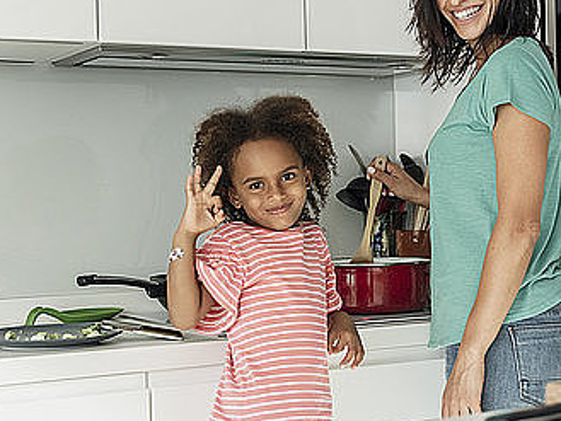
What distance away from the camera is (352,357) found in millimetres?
2112

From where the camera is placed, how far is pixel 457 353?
6.11 feet

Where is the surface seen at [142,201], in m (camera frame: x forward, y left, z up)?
(2.62, 0.30, 0.02)

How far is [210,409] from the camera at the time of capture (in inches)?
82.4

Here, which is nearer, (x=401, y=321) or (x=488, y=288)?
(x=488, y=288)

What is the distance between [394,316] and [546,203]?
543 mm

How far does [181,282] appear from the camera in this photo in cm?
193

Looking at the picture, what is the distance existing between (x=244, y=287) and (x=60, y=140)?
0.77m

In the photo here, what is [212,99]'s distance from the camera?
8.77 feet

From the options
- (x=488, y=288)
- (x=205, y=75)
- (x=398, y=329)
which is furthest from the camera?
(x=205, y=75)

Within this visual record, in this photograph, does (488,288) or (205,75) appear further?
(205,75)

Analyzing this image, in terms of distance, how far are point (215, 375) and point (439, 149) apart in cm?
57

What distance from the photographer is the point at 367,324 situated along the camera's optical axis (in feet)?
7.44

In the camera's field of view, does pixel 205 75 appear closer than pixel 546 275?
No

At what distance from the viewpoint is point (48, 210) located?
2542mm

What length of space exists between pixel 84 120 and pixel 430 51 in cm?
85

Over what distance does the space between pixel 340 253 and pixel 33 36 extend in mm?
951

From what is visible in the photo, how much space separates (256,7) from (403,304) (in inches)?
26.0

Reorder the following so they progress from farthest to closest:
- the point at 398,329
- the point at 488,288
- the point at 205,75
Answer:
the point at 205,75 → the point at 398,329 → the point at 488,288

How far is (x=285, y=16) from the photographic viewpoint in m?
2.39

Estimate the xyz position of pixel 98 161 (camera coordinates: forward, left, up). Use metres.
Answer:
(2.58, 0.39, 0.11)

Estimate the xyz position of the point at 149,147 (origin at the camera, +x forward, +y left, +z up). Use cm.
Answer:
(263, 29, 14)

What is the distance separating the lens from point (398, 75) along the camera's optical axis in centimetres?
283
